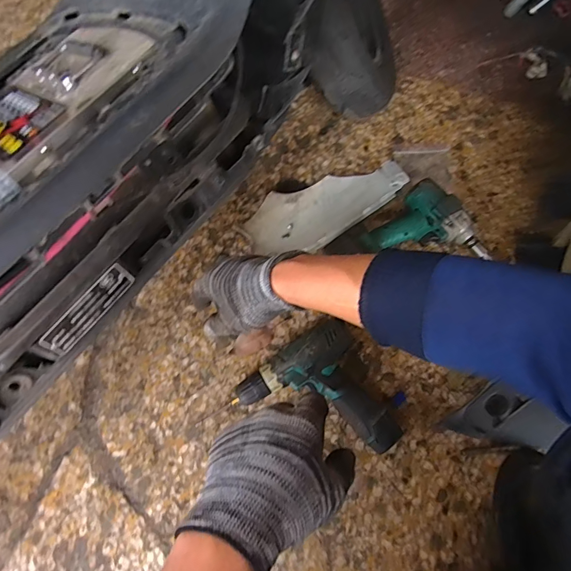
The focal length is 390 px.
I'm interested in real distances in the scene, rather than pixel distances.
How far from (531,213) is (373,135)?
32.0 centimetres

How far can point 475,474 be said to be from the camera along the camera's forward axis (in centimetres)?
57.4

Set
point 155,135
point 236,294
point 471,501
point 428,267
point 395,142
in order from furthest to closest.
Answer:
1. point 395,142
2. point 471,501
3. point 236,294
4. point 155,135
5. point 428,267

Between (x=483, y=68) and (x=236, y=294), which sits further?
(x=483, y=68)

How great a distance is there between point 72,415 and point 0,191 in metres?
0.401

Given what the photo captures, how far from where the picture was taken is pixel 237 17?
0.331m

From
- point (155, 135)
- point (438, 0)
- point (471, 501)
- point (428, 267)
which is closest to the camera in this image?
point (428, 267)

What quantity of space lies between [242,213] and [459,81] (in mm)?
522

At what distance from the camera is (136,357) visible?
2.081 ft

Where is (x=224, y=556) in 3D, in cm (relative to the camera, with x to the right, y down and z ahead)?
(-3.3, 14.6, 21.1)

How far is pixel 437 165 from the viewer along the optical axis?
0.728 meters

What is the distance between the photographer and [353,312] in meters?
0.318

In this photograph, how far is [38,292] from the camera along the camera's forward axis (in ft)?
1.314

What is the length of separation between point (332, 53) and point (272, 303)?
0.371m

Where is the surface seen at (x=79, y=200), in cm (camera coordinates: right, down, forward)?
(-15.9, -6.6, 30.1)

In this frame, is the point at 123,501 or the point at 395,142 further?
the point at 395,142

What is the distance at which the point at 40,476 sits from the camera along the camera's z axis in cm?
58.3

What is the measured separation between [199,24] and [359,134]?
477 mm

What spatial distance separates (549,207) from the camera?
0.691 m

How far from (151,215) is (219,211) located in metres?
0.308

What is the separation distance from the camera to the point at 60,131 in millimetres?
353

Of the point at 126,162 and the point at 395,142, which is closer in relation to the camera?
the point at 126,162

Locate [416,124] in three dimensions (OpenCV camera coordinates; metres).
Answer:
(0.256, -0.316, 0.765)
